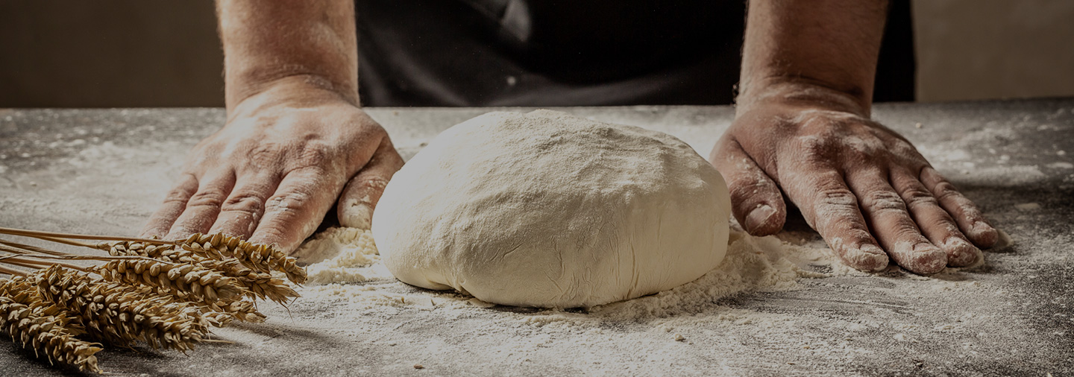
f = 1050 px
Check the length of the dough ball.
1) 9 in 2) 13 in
1
